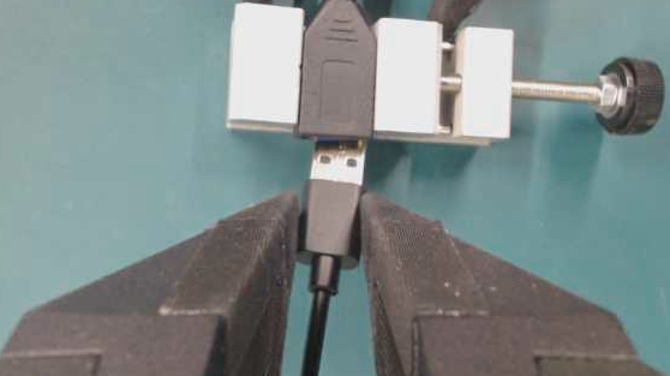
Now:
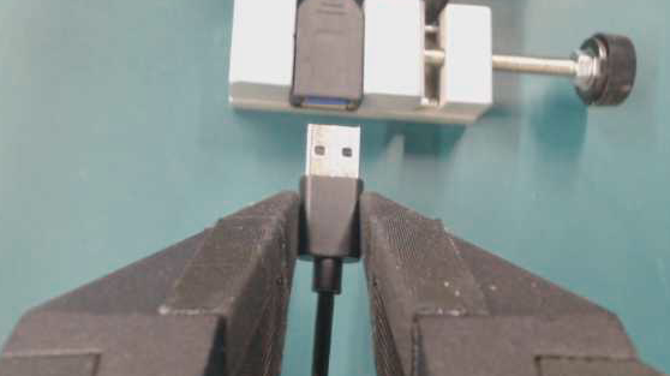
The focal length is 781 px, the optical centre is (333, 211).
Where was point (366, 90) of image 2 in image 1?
[377, 126]
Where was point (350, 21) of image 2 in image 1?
[361, 48]
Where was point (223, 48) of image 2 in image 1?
[220, 62]
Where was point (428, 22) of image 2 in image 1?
[443, 39]
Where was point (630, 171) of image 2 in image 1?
[644, 197]
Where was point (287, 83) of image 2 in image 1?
[292, 120]
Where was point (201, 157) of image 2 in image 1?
[196, 187]
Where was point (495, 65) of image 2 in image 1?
[514, 92]
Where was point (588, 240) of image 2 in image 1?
[597, 272]
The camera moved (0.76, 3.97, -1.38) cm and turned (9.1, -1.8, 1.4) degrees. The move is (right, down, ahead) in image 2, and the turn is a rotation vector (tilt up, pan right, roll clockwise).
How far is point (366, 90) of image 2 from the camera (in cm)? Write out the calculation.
Match in image 1: (377, 126)
Lens distortion: small
Without the rotation = (377, 126) rotated by (-9.1, 1.8, -1.4) degrees = (401, 249)
Parallax in y = 249 − 90 = 159 px
Pixels from centre = 249 − 211 = 38 px
Depth = (focal length × move down − pixels from centre × move ahead) ÷ parallax = (781 × 3.97 − 38 × (-1.38)) ÷ 159 = (3100.57 − (-52.44)) ÷ 159 = 3153.01 ÷ 159 = 19.8 cm
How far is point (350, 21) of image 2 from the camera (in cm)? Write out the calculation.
Match in image 1: (361, 48)
Lens distortion: small
Without the rotation = (361, 48) rotated by (-9.1, 1.8, -1.4) degrees = (382, 173)
Parallax in y = 173 − 21 = 152 px
Pixels from centre = 173 − 211 = -38 px
Depth = (focal length × move down − pixels from centre × move ahead) ÷ parallax = (781 × 3.97 − (-38) × (-1.38)) ÷ 152 = (3100.57 − 52.44) ÷ 152 = 3048.13 ÷ 152 = 20.1 cm
